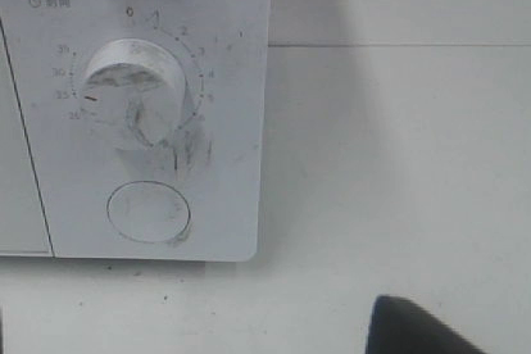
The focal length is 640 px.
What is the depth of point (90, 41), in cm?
23.0
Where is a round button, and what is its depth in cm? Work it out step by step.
Location: (149, 213)
Edge pixels: (108, 212), (189, 212)
Size in pixels = 189 − 108 = 81 px
Actual size ≈ 3.6 cm
Distance from the camera = focal length × actual size ÷ size in pixels = 640 × 3.6 ÷ 81 = 28.4 cm
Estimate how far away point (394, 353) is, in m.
0.107
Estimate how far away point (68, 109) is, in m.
0.249
